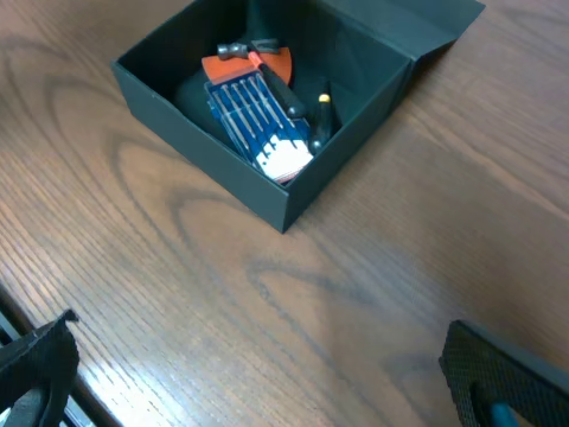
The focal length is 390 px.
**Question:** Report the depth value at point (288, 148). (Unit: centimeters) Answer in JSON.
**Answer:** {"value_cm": 35.6}

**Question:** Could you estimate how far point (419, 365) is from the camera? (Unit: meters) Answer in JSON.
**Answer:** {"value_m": 0.312}

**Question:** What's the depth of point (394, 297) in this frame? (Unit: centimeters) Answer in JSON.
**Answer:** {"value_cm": 33.4}

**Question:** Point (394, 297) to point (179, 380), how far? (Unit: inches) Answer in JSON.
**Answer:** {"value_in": 7.4}

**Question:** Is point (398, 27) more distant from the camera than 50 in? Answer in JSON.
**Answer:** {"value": false}

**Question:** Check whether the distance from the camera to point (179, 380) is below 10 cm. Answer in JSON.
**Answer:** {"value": false}

